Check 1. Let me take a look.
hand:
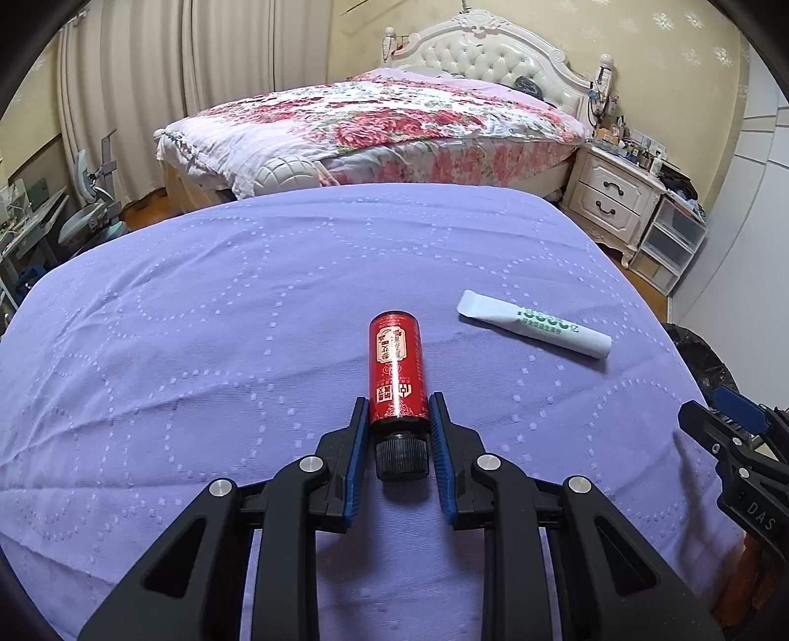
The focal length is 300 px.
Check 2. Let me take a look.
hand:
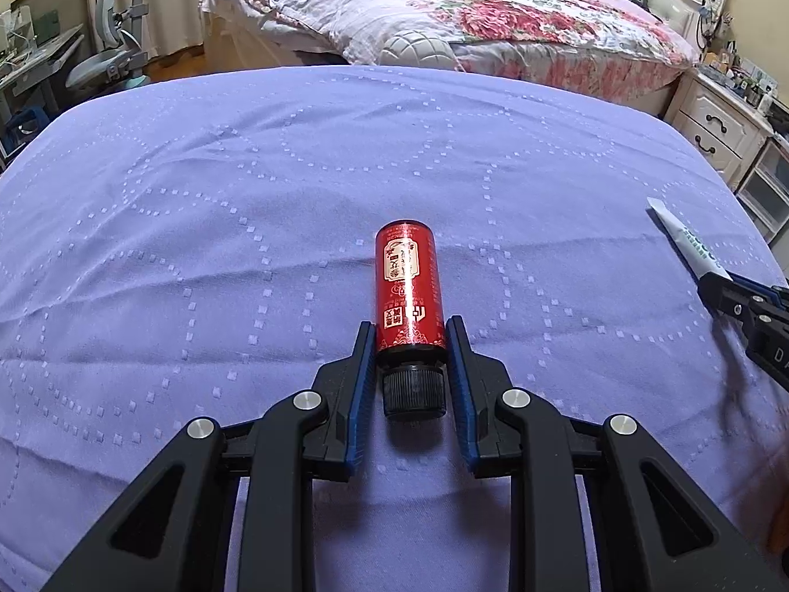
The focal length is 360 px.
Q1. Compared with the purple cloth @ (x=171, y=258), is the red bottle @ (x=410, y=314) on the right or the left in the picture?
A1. right

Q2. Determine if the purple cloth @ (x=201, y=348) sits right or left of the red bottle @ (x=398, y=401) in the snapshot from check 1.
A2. left

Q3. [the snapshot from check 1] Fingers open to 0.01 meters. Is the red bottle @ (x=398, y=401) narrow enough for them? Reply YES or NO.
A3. NO

